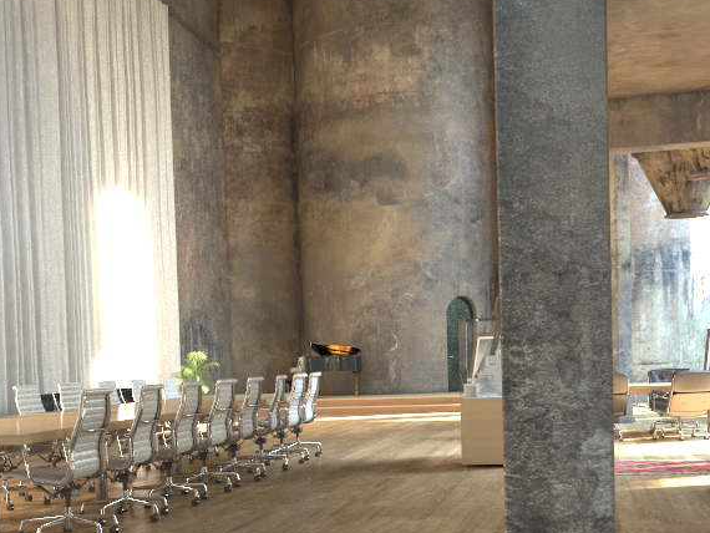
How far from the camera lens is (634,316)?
25.0 m

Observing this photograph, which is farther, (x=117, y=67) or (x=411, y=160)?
(x=411, y=160)

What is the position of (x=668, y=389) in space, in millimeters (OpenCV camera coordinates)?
(4088, 1607, 14375)

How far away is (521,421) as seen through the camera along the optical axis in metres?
4.54

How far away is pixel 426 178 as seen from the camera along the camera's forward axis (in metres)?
26.4

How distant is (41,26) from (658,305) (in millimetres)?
14441

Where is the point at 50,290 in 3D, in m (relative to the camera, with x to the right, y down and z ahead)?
(-4.90, 0.39, 17.59)

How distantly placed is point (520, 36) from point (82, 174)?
15.5 m

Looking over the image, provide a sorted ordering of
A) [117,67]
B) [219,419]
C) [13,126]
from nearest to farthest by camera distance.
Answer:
[219,419] < [13,126] < [117,67]

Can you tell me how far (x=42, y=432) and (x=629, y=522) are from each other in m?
3.93

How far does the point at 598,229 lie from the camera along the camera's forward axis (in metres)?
4.54

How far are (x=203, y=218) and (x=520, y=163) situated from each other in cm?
2146

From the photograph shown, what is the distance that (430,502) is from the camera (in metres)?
8.58

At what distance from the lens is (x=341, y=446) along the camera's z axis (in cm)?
1465

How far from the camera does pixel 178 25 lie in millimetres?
24885

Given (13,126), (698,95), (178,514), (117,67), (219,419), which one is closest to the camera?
(178,514)

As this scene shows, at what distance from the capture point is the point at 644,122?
476 inches

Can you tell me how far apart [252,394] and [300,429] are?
272cm

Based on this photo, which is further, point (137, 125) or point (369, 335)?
point (369, 335)

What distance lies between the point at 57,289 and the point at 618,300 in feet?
29.8

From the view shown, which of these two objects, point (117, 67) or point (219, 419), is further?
point (117, 67)

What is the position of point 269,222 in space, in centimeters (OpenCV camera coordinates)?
(-214, -108, 2783)

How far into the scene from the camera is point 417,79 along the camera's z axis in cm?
2657
